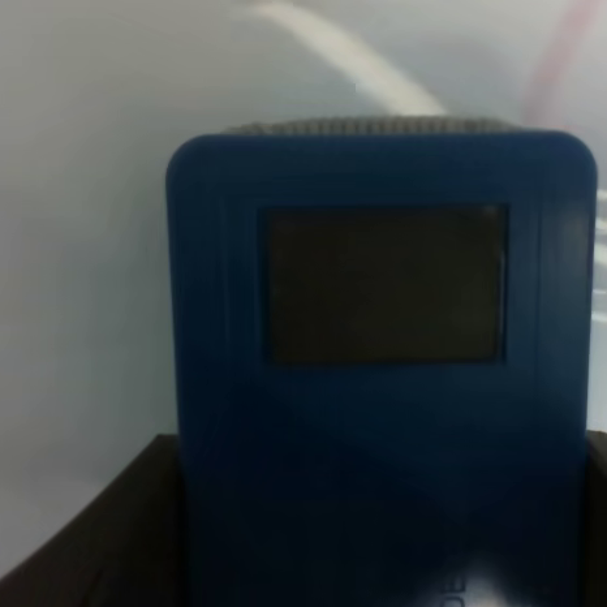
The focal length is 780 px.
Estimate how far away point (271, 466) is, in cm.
10.9
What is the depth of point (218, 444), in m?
0.109
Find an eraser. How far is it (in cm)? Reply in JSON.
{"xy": [382, 327], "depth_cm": 10.6}
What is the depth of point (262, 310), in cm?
10.5
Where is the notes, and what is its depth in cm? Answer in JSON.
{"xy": [563, 57], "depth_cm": 12.7}
